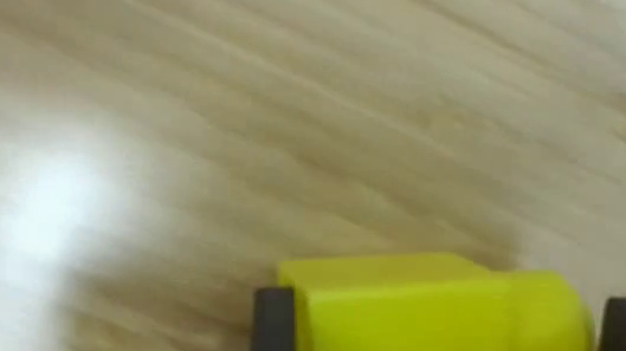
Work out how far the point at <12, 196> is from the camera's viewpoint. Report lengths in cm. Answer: The point at <12, 196> appears at a camera distance of 16 cm.
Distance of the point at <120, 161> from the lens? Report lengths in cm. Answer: The z-distance from the camera to the point at <120, 161> is 17 cm.
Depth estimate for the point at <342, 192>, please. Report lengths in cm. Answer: The depth of the point at <342, 192> is 17 cm.
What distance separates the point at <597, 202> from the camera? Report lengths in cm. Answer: Looking through the camera, the point at <597, 202> is about 18 cm away.
